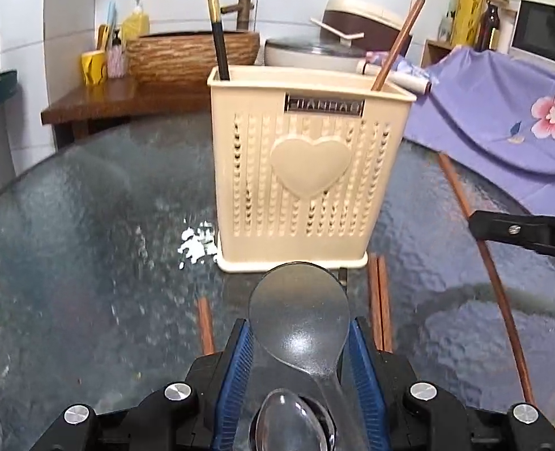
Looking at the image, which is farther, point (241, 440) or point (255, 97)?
point (255, 97)

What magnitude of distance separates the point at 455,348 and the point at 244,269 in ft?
0.603

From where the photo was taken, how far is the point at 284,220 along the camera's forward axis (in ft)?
0.879

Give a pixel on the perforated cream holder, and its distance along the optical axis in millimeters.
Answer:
[310, 180], 246 millimeters

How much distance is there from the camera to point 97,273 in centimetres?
27.6

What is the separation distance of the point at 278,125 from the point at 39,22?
0.883m

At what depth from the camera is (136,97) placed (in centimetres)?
77.8

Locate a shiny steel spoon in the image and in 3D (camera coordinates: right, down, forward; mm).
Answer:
(301, 324), at (8, 34, 114)

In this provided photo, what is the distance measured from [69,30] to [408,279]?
111.1cm

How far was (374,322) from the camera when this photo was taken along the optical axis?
24.8 centimetres

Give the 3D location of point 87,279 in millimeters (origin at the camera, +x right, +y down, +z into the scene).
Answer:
(-167, 46, 270)

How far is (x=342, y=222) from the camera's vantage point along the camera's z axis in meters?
0.274

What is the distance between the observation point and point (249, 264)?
0.955 feet

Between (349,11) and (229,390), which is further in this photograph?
(349,11)

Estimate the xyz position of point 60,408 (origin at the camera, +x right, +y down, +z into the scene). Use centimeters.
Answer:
(-14.3, 11.5, 17.0)

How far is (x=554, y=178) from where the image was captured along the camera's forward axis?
1.958 ft

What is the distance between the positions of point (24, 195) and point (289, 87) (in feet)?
1.277

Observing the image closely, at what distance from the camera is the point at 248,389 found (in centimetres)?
20.2

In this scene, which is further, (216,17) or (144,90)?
(144,90)
